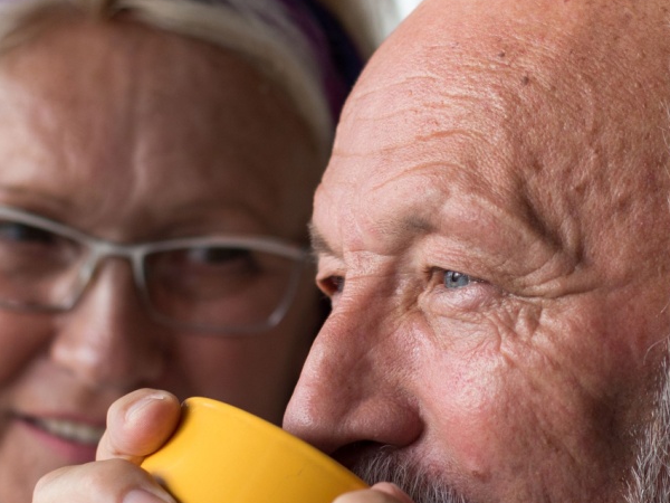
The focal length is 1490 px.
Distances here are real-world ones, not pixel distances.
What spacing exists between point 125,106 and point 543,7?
47 cm

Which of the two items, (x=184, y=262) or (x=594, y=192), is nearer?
(x=594, y=192)

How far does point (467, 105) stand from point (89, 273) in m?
0.50

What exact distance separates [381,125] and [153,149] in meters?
0.39

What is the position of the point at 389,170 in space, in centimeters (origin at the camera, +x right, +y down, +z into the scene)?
(3, -4, 83)

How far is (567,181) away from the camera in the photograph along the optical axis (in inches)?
30.8

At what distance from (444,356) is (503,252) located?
0.22 ft

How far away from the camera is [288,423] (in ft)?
2.61

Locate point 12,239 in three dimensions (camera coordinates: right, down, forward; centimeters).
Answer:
(-27, -1, 125)

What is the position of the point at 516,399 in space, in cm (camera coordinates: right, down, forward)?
(9, 8, 77)

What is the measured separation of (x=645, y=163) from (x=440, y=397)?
164 mm

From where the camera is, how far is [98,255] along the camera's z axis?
47.7 inches

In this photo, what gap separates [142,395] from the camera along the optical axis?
75cm

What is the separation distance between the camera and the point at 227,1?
49.8 inches

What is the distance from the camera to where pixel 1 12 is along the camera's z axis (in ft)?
4.09

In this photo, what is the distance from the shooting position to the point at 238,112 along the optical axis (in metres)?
1.23

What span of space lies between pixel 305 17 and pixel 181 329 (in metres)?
0.30

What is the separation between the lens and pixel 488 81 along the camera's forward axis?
2.65ft

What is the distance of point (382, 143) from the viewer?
0.84m

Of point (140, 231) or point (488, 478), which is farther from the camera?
point (140, 231)

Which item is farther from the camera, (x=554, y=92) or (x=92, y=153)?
(x=92, y=153)
